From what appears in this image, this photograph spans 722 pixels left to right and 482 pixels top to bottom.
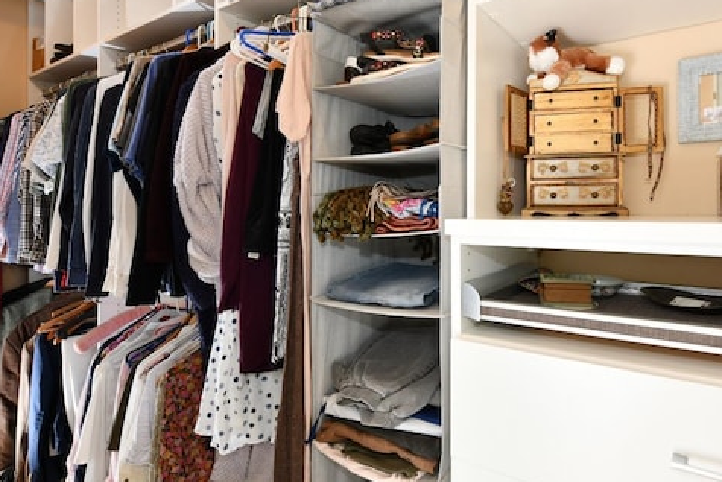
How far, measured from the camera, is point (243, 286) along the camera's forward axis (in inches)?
46.3

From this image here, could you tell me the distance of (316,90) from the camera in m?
1.13

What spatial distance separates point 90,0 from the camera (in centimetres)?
231

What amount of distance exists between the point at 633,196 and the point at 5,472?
279cm

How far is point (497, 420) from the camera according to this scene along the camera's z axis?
0.74 m

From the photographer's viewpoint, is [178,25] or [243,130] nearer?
[243,130]

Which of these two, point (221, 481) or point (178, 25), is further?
point (178, 25)

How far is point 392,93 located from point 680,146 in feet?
2.31

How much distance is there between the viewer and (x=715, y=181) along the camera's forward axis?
88cm

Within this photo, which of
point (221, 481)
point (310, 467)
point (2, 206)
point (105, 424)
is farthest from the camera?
point (2, 206)

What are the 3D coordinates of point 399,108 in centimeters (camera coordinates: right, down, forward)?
(12, -41, 133)

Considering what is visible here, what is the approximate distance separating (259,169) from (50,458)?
183cm

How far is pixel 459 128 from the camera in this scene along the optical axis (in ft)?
3.27

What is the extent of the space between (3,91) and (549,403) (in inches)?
127

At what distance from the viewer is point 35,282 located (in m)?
2.66

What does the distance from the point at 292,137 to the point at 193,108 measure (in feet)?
1.15

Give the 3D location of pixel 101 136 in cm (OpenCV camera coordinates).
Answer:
(-87, -36, 159)

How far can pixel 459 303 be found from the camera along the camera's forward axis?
82 cm

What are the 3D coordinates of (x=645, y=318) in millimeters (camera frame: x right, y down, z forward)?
(443, 120, 641)

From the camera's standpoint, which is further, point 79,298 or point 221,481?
point 79,298

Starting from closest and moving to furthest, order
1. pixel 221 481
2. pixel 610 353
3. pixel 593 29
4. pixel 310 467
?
pixel 610 353 < pixel 593 29 < pixel 310 467 < pixel 221 481

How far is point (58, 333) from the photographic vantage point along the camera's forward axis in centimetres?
209

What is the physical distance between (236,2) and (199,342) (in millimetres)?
1171
